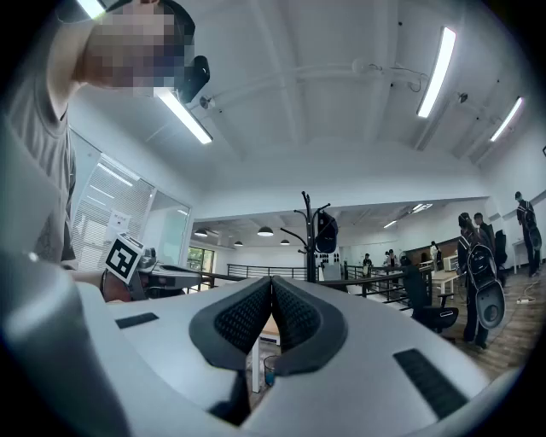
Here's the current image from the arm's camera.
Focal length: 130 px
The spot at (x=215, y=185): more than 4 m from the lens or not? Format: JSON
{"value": false}
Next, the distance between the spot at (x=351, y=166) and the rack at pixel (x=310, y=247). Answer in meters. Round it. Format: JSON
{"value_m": 2.2}
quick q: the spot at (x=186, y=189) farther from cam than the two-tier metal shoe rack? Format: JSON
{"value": null}
